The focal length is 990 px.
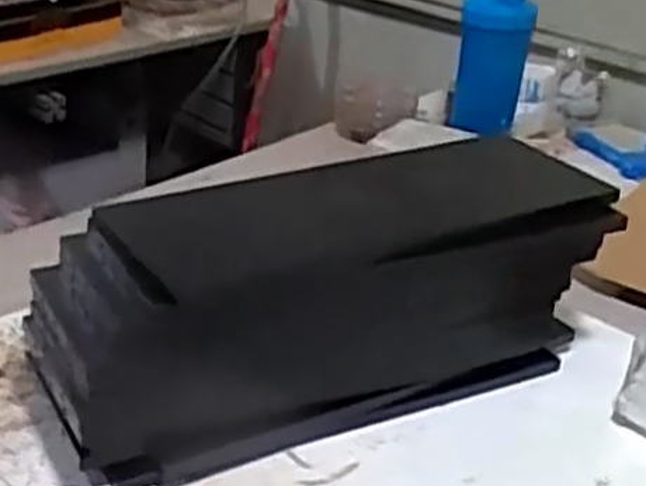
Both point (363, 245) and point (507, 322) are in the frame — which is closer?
point (363, 245)

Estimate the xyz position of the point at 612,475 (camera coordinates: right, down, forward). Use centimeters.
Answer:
(21.8, 17.5, 75.8)

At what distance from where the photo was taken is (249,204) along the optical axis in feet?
2.560

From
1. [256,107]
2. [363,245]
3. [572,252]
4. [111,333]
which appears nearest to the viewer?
[111,333]

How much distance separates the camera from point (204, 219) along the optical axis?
76.3cm

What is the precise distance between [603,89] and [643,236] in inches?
24.45

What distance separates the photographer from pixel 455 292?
0.767 meters

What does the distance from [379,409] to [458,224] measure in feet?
0.512

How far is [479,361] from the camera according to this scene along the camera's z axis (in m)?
0.836

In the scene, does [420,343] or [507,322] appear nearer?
[420,343]

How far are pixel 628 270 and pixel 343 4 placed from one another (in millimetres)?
1175

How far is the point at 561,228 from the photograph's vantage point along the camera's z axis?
0.767m

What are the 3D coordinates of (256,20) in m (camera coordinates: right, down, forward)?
(-0.145, -0.480, 2.141)

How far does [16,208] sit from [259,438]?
4.448 ft

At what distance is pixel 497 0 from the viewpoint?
119.0 centimetres

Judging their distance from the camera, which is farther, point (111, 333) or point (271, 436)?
point (271, 436)

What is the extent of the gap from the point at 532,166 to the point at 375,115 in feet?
1.524

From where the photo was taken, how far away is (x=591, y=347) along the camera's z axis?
929 millimetres

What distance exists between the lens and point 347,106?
4.564 feet

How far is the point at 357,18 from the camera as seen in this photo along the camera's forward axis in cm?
199.8

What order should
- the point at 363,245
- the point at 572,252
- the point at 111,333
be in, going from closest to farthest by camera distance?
the point at 111,333, the point at 363,245, the point at 572,252

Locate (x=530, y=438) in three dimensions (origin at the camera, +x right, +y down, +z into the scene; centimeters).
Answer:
(16.3, 15.5, 79.0)

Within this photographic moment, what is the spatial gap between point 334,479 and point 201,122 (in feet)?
5.372
